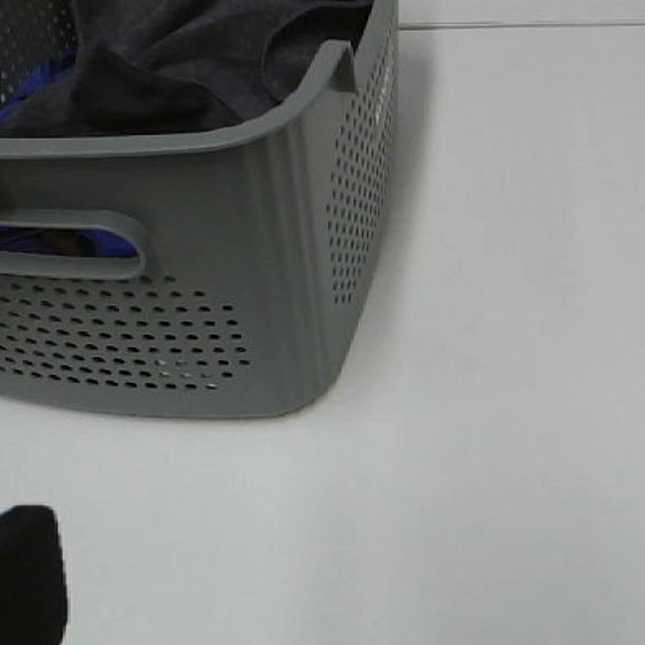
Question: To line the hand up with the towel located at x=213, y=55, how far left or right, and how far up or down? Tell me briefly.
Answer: 0.097m to the left and 0.068m up should do it.

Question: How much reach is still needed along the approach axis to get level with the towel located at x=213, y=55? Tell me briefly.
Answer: About 0.431m.

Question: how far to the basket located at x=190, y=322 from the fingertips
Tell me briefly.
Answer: roughly 0.263m

